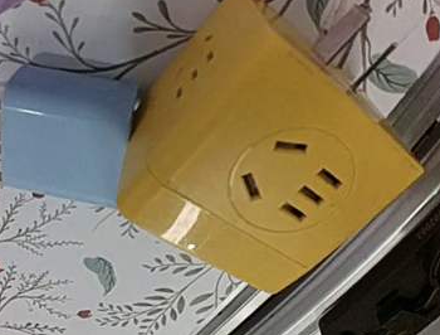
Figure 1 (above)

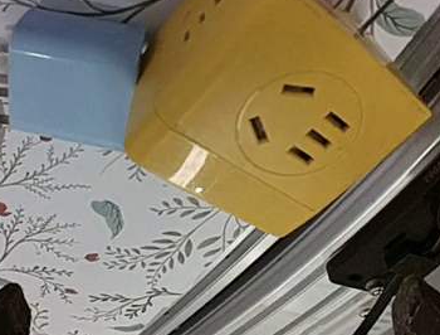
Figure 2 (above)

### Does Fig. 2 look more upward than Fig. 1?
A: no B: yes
A

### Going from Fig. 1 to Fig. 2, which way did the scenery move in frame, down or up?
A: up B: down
A

